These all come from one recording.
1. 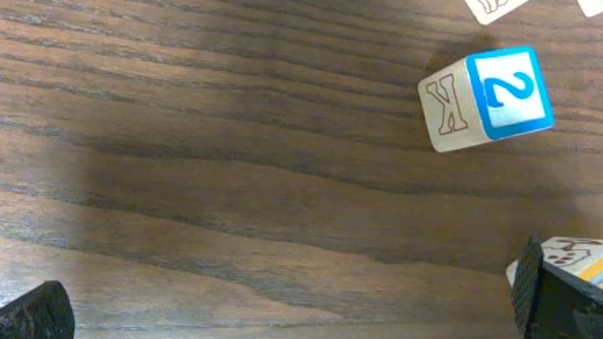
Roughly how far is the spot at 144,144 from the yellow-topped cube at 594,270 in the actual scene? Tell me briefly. Roughly 0.158 meters in a straight line.
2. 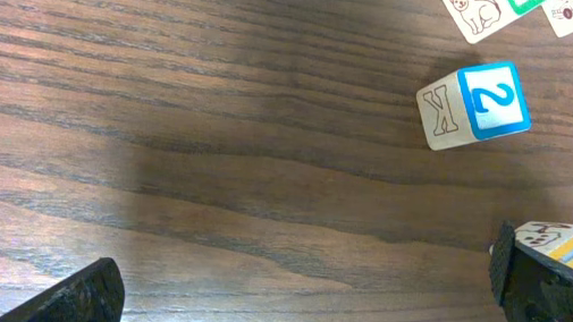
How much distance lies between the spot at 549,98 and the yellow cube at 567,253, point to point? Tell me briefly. Somewhere around 0.089 meters.
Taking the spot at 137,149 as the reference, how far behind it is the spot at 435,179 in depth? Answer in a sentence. It's 0.027 meters farther away.
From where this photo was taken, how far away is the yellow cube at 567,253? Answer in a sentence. It's 0.145 meters away.
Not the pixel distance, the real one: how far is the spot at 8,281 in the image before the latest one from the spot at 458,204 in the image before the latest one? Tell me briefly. About 0.158 meters apart.
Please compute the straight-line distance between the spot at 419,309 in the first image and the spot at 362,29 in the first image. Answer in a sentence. The distance is about 0.109 meters.
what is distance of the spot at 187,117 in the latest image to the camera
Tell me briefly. Maybe 0.148 meters.
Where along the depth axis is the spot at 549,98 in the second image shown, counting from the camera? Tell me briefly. Depth: 0.191 meters.
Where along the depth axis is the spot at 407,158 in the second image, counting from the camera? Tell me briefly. Approximately 0.168 meters.
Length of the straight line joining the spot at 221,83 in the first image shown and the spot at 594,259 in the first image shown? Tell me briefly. Roughly 0.143 meters in a straight line.
